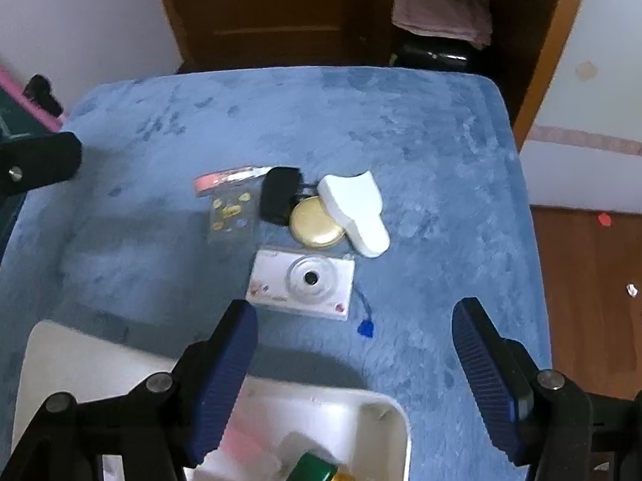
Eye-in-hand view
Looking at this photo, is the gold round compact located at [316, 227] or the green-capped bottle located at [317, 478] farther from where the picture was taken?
The gold round compact is the farther one.

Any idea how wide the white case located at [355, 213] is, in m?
Probably around 0.048 m.

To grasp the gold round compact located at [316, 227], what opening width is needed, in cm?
About 3.8 cm across.

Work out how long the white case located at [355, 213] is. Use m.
close to 0.081 m

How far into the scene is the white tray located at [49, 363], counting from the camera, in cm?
Maybe 23.0 cm.

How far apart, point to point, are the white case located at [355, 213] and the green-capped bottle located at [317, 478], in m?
~0.222 m

